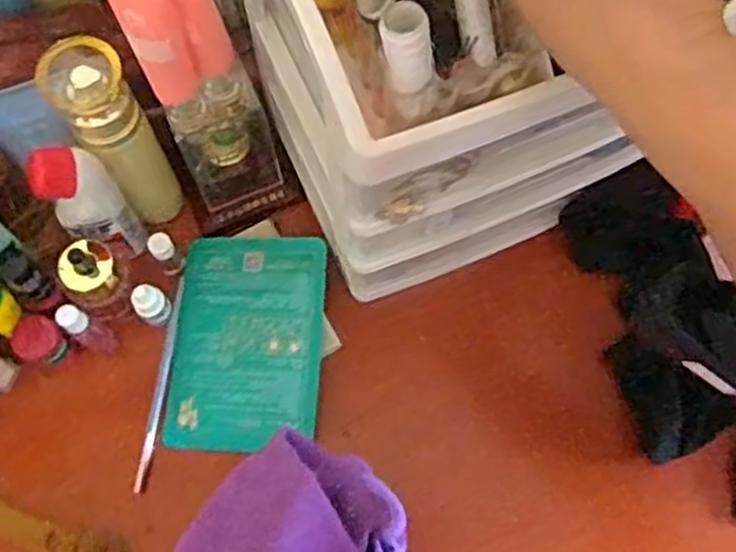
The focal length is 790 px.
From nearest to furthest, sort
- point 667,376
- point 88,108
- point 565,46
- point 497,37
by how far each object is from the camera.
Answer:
1. point 565,46
2. point 497,37
3. point 88,108
4. point 667,376

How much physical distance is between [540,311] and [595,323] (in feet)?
0.131

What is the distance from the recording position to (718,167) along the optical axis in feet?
0.954

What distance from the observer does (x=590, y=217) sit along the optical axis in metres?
0.560

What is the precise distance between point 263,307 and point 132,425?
120 millimetres

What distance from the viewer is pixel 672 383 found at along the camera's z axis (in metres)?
0.551

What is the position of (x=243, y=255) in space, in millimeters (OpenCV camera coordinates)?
(-87, -14, 554)

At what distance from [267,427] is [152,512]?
0.302ft

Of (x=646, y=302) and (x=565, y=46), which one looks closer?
(x=565, y=46)

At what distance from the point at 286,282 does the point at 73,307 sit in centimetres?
13.6

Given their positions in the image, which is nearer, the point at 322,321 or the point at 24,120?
the point at 24,120

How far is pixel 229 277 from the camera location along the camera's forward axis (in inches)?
21.70

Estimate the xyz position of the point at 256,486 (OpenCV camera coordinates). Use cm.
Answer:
(-4.5, 8.4, 31.8)

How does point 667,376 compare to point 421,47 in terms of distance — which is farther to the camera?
point 667,376

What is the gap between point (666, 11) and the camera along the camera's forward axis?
0.278 metres

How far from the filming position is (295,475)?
314 millimetres

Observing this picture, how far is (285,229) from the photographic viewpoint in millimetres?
580

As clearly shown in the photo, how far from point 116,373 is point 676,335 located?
1.272 feet

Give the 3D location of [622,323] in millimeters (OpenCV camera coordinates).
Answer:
(181, 34, 563)

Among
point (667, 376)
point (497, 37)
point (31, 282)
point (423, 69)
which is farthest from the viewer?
point (667, 376)

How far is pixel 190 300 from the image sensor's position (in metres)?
0.553

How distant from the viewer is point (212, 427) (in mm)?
531

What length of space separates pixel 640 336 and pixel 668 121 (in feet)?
0.972
